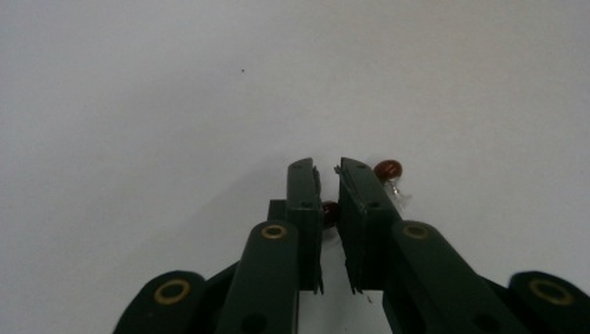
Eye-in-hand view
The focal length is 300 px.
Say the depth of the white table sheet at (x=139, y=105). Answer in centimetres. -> Approximately 13.2 centimetres.
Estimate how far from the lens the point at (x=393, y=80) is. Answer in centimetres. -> 14.5 centimetres or so.
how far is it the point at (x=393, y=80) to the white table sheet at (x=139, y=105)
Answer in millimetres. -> 117 millimetres or so.
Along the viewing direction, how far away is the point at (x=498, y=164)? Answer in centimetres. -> That's 13.0 centimetres.
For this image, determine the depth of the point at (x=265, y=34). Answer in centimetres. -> Estimated at 15.2 centimetres.
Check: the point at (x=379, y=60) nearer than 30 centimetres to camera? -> Yes.
